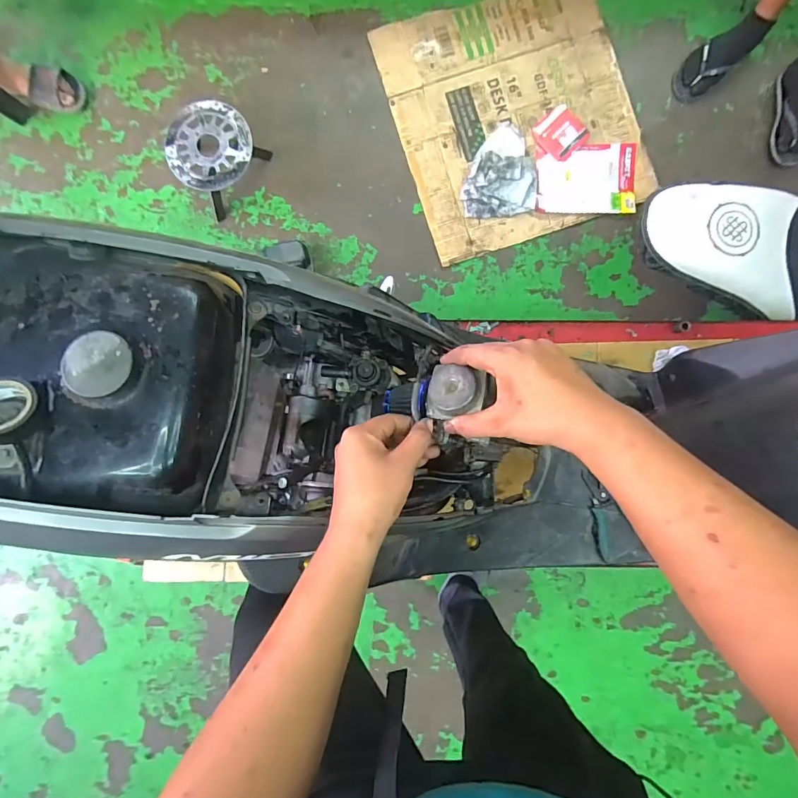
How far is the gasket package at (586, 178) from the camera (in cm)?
115.8
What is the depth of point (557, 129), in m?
1.14
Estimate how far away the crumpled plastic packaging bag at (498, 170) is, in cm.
114.8
